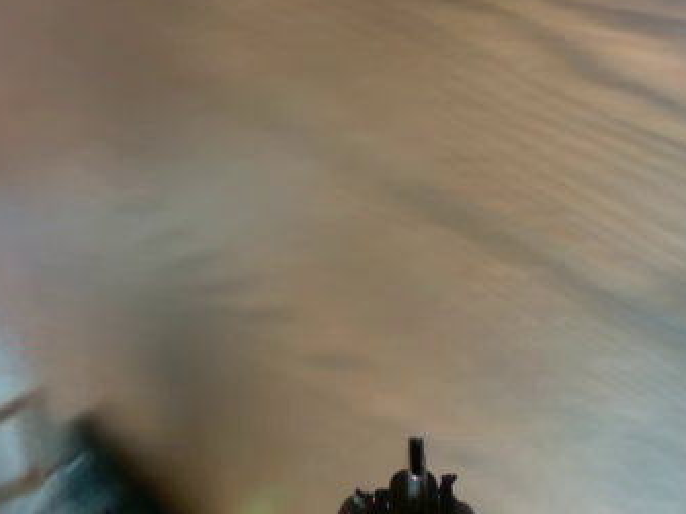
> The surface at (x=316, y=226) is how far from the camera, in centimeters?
29.9 centimeters
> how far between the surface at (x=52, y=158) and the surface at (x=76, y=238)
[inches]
2.2 inches
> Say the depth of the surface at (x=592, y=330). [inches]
8.3 inches
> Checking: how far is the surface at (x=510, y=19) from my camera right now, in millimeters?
211 millimeters
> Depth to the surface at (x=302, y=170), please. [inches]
11.8 inches
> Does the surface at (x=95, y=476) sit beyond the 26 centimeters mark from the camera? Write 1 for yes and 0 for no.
1
